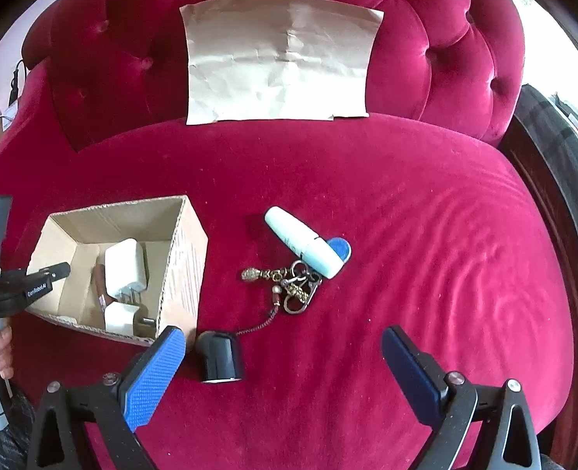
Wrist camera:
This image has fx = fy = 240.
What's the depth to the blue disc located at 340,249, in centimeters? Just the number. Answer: 22.4
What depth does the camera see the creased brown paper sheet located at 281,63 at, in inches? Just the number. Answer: 12.7
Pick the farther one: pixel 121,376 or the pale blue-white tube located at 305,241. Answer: pale blue-white tube located at 305,241
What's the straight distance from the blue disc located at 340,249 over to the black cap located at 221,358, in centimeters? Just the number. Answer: 14.3
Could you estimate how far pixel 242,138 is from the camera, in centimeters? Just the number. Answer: 32.0
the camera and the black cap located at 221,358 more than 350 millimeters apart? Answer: no
